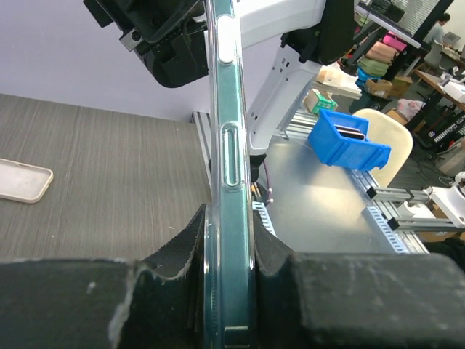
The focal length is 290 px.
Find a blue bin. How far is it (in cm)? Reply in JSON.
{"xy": [335, 149], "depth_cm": 83.9}
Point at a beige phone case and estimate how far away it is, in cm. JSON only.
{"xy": [25, 183], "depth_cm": 49.4}
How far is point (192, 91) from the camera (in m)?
0.80
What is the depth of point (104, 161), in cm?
60.0
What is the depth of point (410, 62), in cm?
432.5
